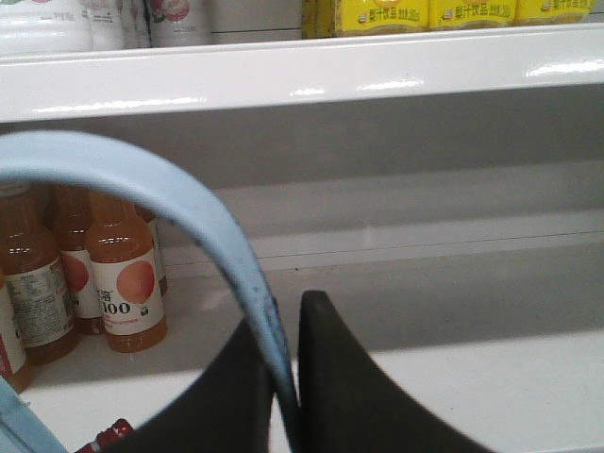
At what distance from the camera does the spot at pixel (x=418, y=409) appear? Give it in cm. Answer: About 6.9 centimeters.
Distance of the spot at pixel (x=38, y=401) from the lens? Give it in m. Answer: The depth is 0.423 meters.
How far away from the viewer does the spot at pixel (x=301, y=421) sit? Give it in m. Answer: I'd estimate 0.097 meters.
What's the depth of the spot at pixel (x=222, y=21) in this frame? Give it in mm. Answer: Depth: 532 millimeters.
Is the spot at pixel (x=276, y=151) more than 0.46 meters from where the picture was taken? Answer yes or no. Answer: Yes
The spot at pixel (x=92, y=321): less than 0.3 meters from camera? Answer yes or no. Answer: No
